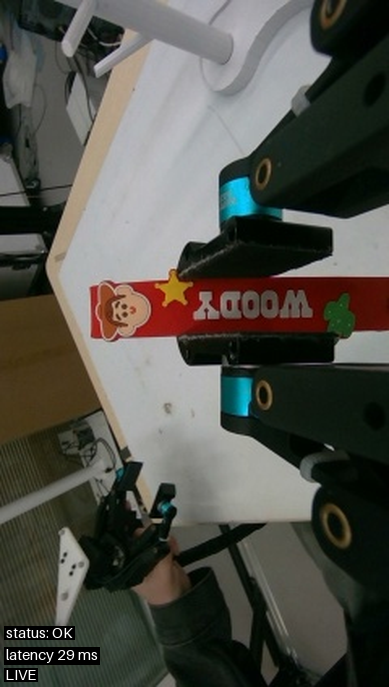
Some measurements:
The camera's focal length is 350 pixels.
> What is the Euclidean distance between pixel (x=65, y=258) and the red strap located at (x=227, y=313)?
0.617 m
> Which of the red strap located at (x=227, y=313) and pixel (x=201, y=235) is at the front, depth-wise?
the red strap located at (x=227, y=313)
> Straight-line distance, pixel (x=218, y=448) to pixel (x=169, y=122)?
0.375 m
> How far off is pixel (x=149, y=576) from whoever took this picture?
0.414 m
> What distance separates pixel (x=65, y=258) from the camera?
0.648 m
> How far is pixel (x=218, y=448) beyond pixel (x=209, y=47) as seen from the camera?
0.164 m
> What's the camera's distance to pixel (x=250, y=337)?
0.075 m
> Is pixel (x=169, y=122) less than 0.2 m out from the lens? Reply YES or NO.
NO
